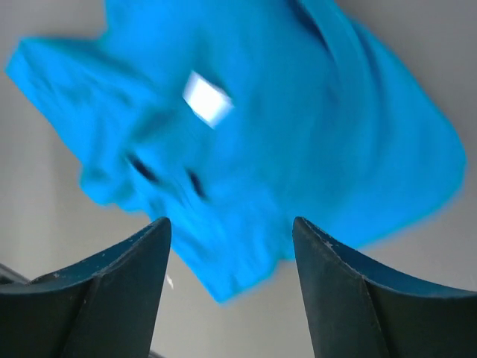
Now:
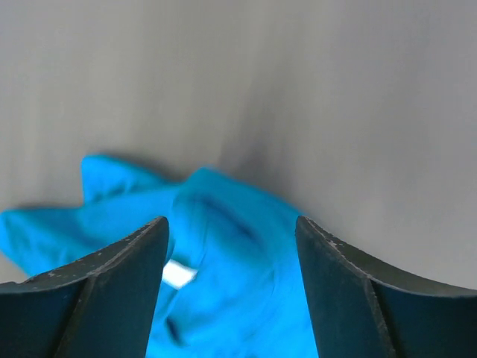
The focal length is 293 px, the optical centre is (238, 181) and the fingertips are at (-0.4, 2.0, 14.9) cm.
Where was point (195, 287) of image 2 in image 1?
[229, 118]
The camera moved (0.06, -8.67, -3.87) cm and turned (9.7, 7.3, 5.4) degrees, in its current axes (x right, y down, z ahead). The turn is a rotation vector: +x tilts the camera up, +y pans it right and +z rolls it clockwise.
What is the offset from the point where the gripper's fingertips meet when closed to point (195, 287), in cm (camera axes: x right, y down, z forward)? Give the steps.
Same point in image 1: (229, 118)
Lens distortion: small
Without the rotation = (229, 118) rotated by (-9.7, -7.3, -5.4) degrees = (188, 171)
Disparity in y = 171 − 287 = -116 px
Pixels from centre = 171 − 181 = -10 px
Depth = (focal length × move down − pixels from centre × move ahead) / disparity = (293 × (-8.67) − (-10) × (-3.87)) / (-116) = (-2540.31 − 38.7) / (-116) = -2579.01 / (-116) = 22.2 cm
Right of the camera = (x − centre x) × depth / focal length = (195 − 238) × 22.2 / 293 = -3.3 cm
Down from the camera = (y − centre y) × depth / focal length = (287 − 181) × 22.2 / 293 = 8.0 cm
Offset = (right, down, depth) − fingertips = (-3.3, 8.0, 22.2) − (-0.4, 2.0, 14.9) = (-2.9, 6.0, 7.3) cm
Between the fingers? no
